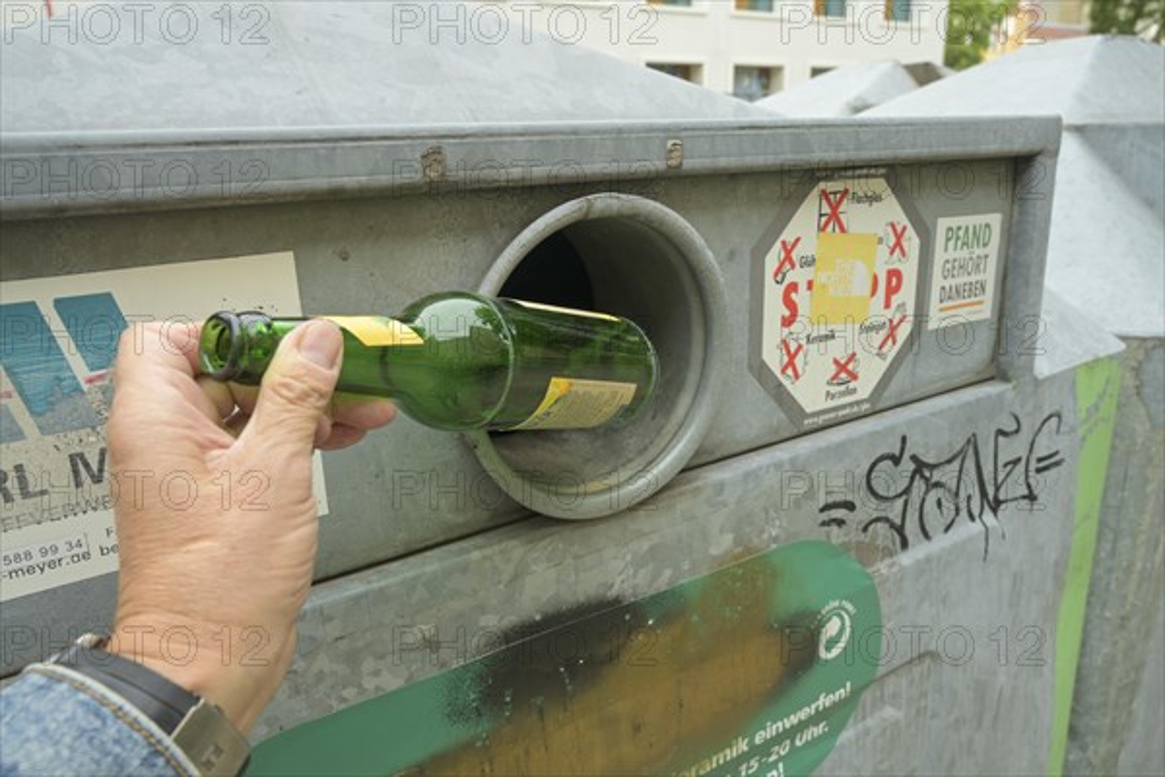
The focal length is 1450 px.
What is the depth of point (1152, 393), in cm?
116.1
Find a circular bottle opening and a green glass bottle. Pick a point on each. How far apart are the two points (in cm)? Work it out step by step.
Circular bottle opening: pixel (641, 292), depth ~ 87.2 cm
Green glass bottle: pixel (468, 362), depth ~ 69.4 cm
Gap in the image plane ~ 10.1 cm
Depth gap = 87.2 - 69.4 = 17.8 cm
Distance = sqrt(gap in the image plane**2 + depth gap**2) = sqrt(10.1**2 + 17.8**2) = 20.5 cm
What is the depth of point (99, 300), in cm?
64.4
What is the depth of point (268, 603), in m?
0.57
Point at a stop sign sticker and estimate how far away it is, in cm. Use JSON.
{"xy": [837, 298], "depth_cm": 92.0}
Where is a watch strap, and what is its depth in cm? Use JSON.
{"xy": [133, 684], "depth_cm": 53.0}
